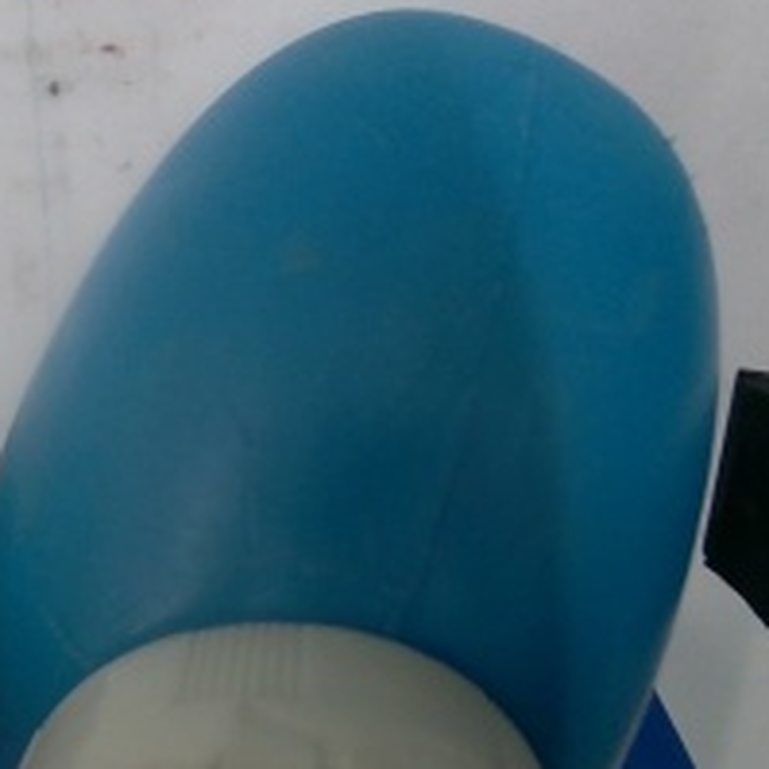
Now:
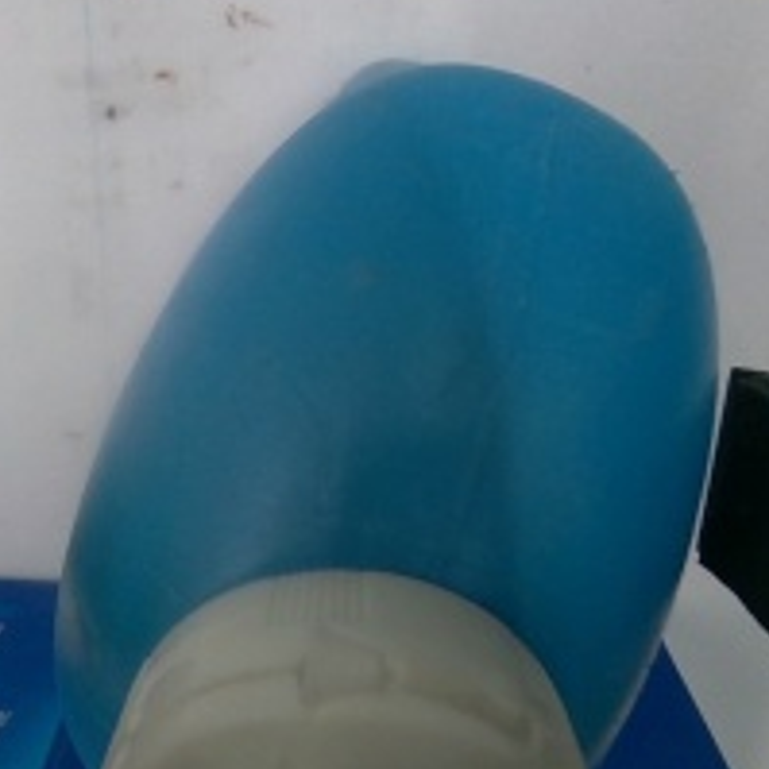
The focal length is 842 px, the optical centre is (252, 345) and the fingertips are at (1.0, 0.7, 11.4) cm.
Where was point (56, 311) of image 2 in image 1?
out of view
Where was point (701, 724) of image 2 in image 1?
[676, 740]
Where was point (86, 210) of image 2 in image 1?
[29, 193]
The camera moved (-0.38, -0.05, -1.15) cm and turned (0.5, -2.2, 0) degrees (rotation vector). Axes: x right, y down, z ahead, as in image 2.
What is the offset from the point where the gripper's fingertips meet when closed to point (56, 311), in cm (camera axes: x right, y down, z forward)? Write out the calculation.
Same point in image 1: out of view, so can't triangulate
Estimated depth ≈ 23.4 cm
Right of the camera = (x - centre x) · depth / focal length = (56 - 252) · 23.4 / 842 = -5.4 cm
Down from the camera = (y - centre y) · depth / focal length = (311 - 345) · 23.4 / 842 = -0.9 cm
From the fingertips = (right, down, depth) - fingertips = (-5.4, -0.9, 23.4) - (1.0, 0.7, 11.4) = (-6.4, -1.6, 12.0) cm
Between the fingers? no
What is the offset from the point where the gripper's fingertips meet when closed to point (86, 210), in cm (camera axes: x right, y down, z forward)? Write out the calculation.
Same point in image 1: (29, 193)
Lens distortion: small, but there's too little parallax to triangulate reliably
Estimated depth ≈ 22.5 cm
Right of the camera = (x - centre x) · depth / focal length = (86 - 252) · 22.5 / 842 = -4.4 cm
Down from the camera = (y - centre y) · depth / focal length = (210 - 345) · 22.5 / 842 = -3.6 cm
From the fingertips = (right, down, depth) - fingertips = (-4.4, -3.6, 22.5) - (1.0, 0.7, 11.4) = (-5.4, -4.3, 11.1) cm
Between the fingers? no
